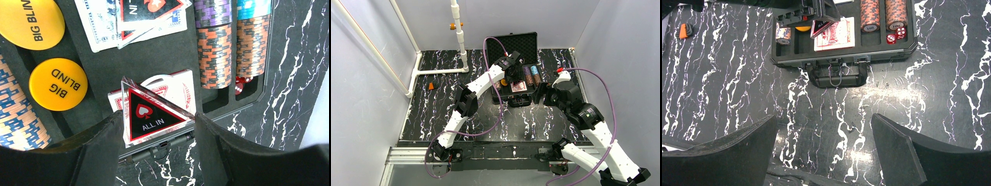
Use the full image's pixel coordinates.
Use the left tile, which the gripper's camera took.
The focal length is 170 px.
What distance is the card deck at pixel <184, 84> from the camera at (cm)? It's about 17.9 cm away.
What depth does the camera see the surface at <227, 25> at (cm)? Approximately 16.2 cm.
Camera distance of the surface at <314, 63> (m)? Close to 0.344 m.
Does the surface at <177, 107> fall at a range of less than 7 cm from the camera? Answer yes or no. No.
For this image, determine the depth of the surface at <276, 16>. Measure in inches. Roughly 10.5 in from the viewpoint.
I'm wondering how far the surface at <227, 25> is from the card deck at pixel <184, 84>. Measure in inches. approx 2.8 in
